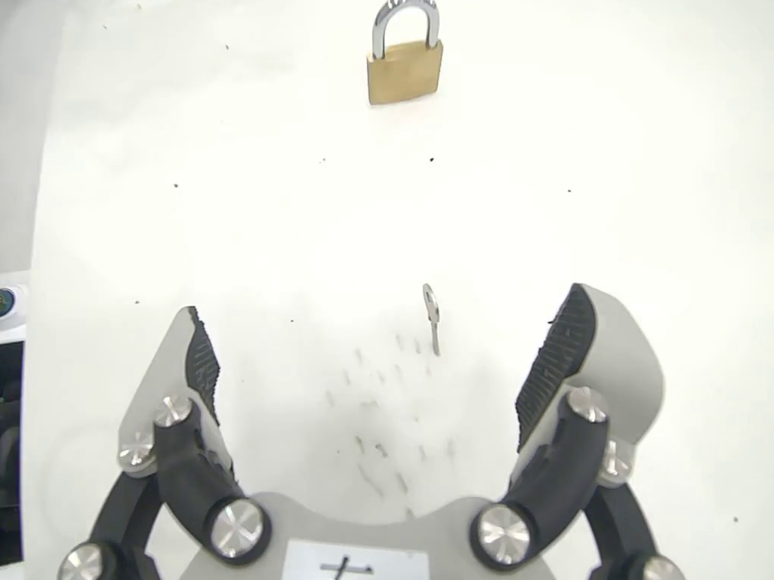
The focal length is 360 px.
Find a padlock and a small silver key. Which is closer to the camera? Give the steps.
Padlock: pixel (405, 67), depth: about 20.9 cm
Small silver key: pixel (432, 315), depth: about 18.5 cm
Comparison: 18.5 < 20.9
Closer: small silver key
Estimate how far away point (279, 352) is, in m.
0.183
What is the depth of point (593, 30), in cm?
24.1
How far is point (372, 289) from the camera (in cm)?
19.1
